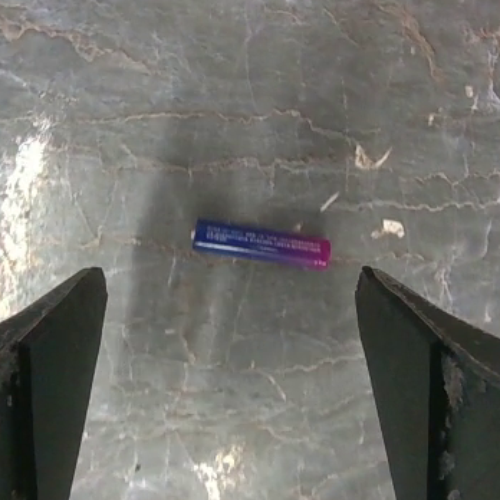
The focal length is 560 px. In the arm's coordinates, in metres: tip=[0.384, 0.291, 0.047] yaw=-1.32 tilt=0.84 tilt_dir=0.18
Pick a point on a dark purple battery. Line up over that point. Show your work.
Dark purple battery: at (213, 236)
Where the gripper would land: (221, 266)
Error right in the picture ≈ -0.003 m
Error up in the picture ≈ 0.011 m
Picture right, in the arm's axes = (cos(yaw), sin(yaw)) = (cos(-1.32), sin(-1.32)) = (0.248, -0.969)
Picture up, in the arm's axes = (-sin(yaw), cos(yaw)) = (0.969, 0.248)
Move = error right × picture right + error up × picture up = -0.003 × (0.248, -0.969) + 0.011 × (0.969, 0.248) = (0.010, 0.006) m
New position = tip + move = (0.384, 0.291) + (0.010, 0.006) = (0.394, 0.297) m
Distance to move = √(0.010² + 0.006²) = 0.012 m
Lined up before moving (within 0.02 m)? 0.012 < 0.02, so yes
